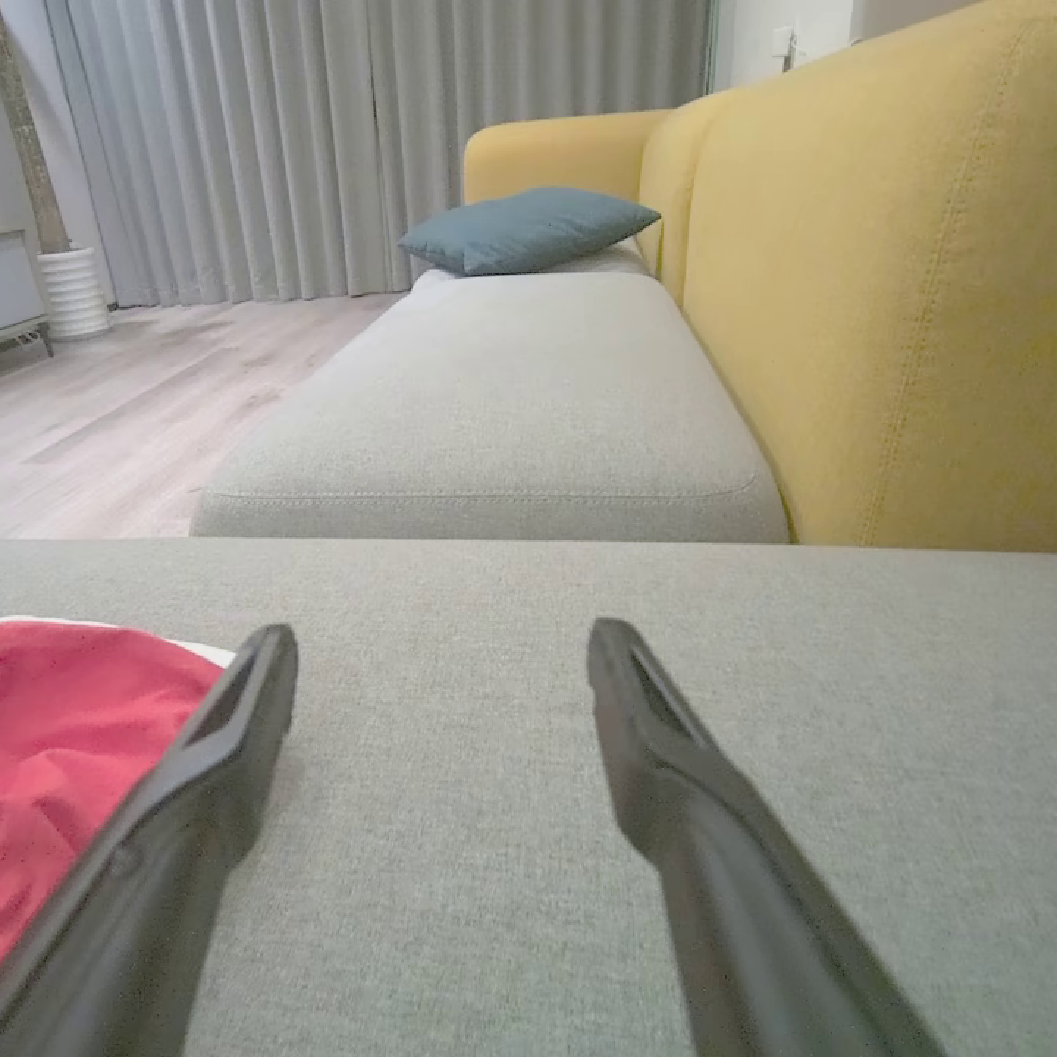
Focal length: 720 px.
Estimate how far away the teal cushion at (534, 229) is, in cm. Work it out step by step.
Physical span ~ 50.9 cm
Opposite edges: (421, 256), (639, 205)
Apparent span = sqrt((639 - 421)**2 + (256 - 205)**2) = 224 px
Distance from the camera = focal length * physical span / apparent span = 720 * 50.9 / 224 = 163.6 cm
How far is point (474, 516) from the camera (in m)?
0.632
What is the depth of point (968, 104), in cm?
42.2
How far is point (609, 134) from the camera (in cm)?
246.0
